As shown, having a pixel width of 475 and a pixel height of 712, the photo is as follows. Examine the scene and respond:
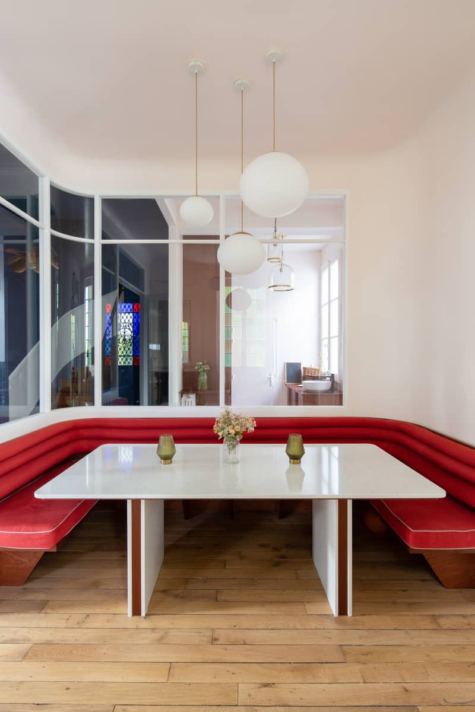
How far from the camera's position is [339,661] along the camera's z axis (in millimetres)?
1830

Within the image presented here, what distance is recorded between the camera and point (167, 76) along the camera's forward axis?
263 cm

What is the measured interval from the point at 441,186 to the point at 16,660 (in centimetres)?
404

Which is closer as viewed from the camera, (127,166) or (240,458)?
(240,458)

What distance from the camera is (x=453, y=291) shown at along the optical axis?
9.68 feet

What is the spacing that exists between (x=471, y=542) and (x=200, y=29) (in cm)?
323

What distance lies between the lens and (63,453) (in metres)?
3.20

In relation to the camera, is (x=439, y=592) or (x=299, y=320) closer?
(x=439, y=592)

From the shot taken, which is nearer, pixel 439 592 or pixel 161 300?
pixel 439 592

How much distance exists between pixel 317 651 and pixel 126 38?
3.47m

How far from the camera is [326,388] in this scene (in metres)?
3.90

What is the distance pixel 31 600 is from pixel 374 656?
1895 mm

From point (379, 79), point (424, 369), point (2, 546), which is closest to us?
point (2, 546)

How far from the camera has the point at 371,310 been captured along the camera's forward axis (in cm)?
379

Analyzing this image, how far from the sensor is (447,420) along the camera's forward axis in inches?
119

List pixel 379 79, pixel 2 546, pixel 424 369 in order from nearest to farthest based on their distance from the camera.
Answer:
1. pixel 2 546
2. pixel 379 79
3. pixel 424 369

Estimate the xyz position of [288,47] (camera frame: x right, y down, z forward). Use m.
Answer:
(0.31, -1.87, 2.39)

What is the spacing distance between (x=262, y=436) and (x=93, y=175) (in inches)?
117

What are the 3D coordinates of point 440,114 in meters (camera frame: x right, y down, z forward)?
(1.55, -1.85, 3.01)

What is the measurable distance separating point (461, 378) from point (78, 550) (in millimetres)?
3052

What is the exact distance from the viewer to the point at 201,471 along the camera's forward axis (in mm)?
2281

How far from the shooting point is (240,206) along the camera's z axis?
3.91m

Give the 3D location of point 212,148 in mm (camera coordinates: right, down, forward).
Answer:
(-228, -1880, 3559)
